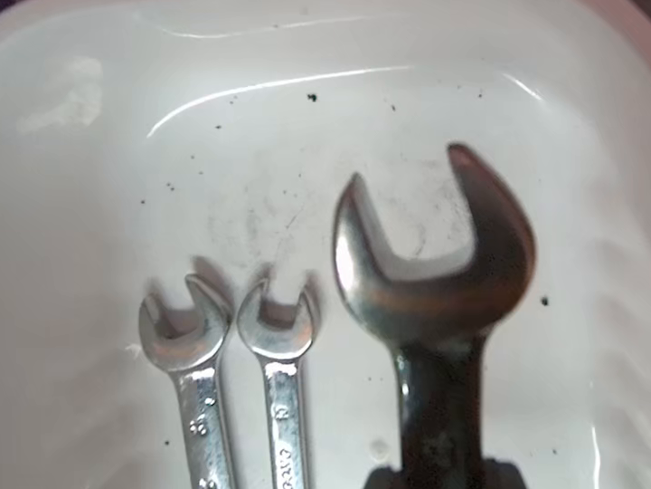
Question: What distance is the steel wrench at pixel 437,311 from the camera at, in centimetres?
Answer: 8.7

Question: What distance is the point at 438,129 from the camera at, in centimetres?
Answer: 17.6

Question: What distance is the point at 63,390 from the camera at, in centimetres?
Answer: 18.1

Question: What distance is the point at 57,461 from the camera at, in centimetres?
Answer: 17.9

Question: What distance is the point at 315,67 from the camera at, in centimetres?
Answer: 18.0

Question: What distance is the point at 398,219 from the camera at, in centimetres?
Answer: 18.3

